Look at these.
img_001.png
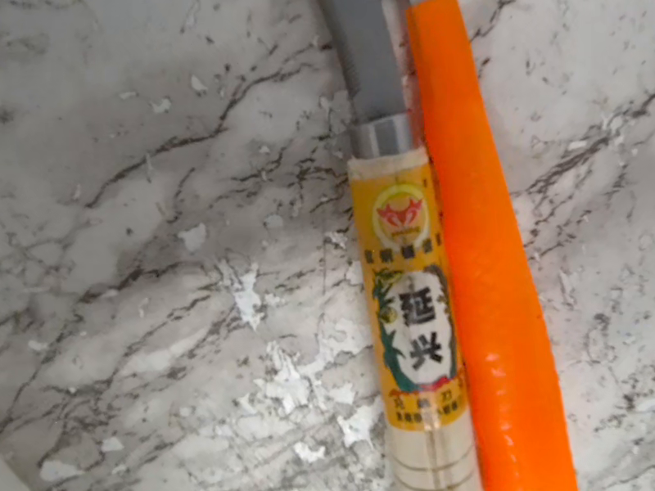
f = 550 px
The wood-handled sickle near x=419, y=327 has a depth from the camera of 141 mm.
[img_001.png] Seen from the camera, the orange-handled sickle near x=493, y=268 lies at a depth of 144 mm.
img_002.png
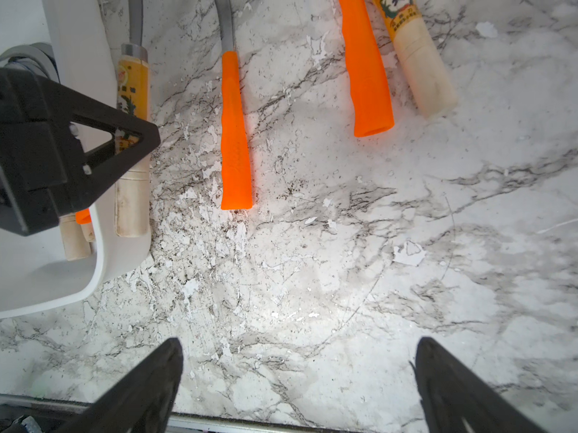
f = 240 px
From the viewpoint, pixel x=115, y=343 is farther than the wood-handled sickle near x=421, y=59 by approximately 154 mm.
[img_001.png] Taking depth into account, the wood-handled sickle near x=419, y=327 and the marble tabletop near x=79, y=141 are 94 mm apart.
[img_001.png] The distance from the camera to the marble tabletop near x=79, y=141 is 135 mm.
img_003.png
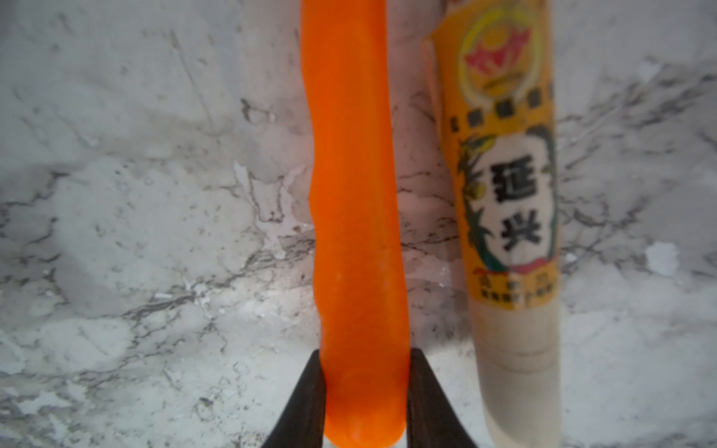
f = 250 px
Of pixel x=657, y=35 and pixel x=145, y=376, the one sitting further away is pixel x=145, y=376.
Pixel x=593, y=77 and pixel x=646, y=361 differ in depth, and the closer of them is pixel x=593, y=77.
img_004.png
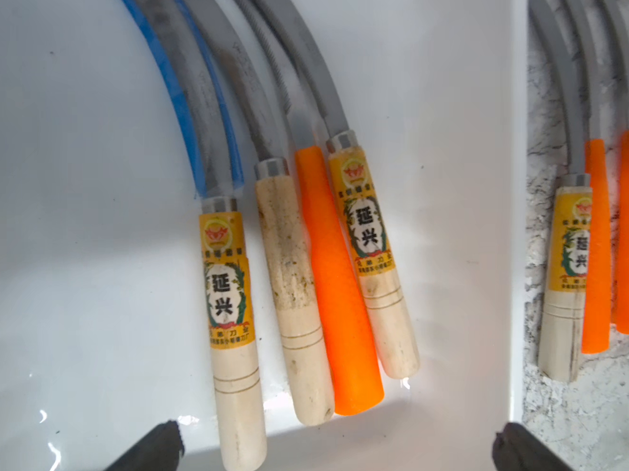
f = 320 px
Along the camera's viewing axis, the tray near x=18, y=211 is 157 mm out.
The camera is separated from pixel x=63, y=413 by 164 mm.
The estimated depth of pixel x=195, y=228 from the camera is 173 mm.
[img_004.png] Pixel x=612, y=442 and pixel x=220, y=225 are 360 mm apart.
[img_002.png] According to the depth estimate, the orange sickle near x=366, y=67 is 193 mm from the camera.
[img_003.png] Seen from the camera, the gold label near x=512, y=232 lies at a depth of 55 mm.
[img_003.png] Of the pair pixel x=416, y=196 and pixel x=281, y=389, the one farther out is pixel x=281, y=389.
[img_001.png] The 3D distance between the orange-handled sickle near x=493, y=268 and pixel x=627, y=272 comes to 67 mm.
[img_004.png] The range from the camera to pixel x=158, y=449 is 82 mm.
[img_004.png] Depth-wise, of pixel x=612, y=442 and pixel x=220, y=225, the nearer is pixel x=220, y=225.
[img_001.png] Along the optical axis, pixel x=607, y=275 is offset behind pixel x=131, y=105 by 42 mm.
